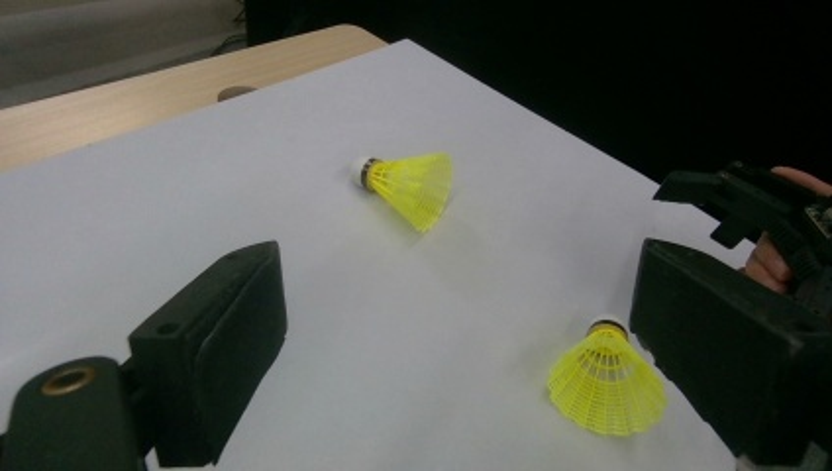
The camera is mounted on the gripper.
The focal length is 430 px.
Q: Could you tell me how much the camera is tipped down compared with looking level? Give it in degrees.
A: 47°
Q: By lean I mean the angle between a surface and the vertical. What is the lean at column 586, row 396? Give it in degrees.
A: 79°
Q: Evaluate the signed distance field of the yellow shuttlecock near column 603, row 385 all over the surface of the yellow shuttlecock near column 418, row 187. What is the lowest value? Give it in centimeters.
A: 14.0 centimeters
